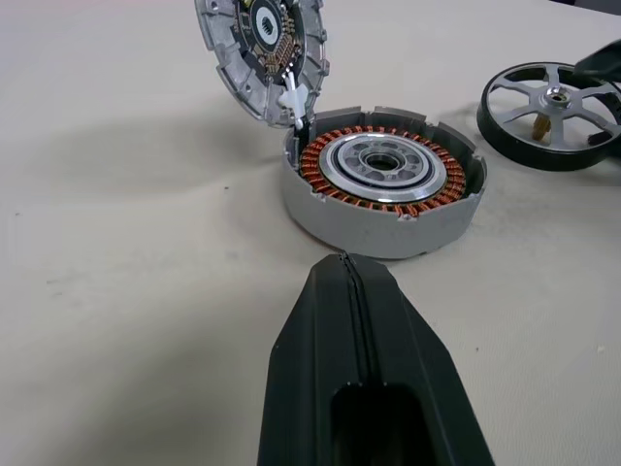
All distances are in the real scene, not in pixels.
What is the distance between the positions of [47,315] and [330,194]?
0.371 feet

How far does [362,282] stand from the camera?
2.99 inches

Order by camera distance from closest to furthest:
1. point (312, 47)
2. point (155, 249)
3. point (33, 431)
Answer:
point (33, 431), point (155, 249), point (312, 47)

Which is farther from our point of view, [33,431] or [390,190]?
[390,190]

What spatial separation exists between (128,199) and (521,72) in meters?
0.24

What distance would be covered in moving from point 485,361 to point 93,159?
0.21 metres

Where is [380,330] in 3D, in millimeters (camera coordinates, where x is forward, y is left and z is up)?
(65, -12, -16)

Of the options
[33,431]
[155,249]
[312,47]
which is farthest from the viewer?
[312,47]

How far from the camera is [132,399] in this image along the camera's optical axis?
11.4 cm

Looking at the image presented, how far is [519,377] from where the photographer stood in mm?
126

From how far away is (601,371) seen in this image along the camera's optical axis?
129 millimetres

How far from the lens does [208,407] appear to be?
0.11 metres

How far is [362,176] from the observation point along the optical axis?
167 mm

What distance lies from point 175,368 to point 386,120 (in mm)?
158

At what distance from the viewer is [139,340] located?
5.05 inches

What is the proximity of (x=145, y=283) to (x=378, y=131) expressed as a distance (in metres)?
0.13

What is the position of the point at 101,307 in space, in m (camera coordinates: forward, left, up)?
(0.137, 0.075, -0.026)

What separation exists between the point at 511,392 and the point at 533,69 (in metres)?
0.21

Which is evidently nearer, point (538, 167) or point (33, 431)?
point (33, 431)

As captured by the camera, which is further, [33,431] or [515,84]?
[515,84]

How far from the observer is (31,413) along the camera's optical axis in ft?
0.36

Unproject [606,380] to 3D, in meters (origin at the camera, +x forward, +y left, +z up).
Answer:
(0.126, -0.098, -0.048)

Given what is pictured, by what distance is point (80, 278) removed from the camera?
146 mm
